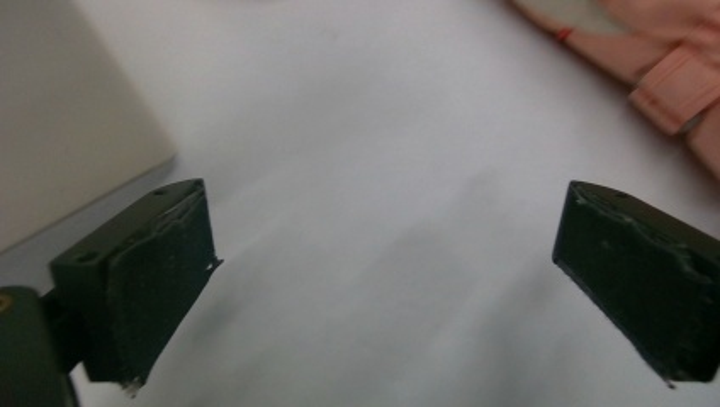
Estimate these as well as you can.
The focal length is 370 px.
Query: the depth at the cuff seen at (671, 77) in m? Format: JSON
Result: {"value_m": 0.135}
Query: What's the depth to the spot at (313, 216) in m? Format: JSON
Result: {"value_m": 0.127}
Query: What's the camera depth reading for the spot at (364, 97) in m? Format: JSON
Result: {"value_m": 0.151}
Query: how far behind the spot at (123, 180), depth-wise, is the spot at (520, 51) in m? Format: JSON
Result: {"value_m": 0.044}
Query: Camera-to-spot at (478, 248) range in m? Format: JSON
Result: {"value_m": 0.127}
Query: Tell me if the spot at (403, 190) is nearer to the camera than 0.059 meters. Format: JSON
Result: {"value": false}
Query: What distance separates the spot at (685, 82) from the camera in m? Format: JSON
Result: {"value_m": 0.132}
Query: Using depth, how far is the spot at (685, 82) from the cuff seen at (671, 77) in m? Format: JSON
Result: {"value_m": 0.005}
